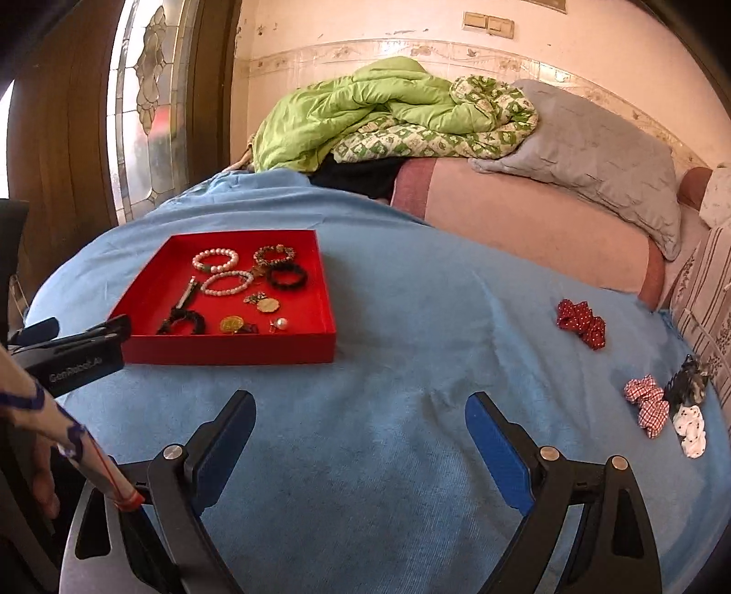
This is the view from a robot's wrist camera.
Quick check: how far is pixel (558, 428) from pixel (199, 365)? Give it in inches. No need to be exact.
13 inches
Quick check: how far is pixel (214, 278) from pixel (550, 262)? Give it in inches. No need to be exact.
27 inches
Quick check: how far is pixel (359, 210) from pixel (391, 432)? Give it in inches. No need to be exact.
21 inches
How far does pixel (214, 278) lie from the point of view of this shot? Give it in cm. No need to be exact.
32 centimetres
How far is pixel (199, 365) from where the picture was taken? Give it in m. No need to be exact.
0.22 metres
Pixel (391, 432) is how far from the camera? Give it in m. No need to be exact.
0.19 metres
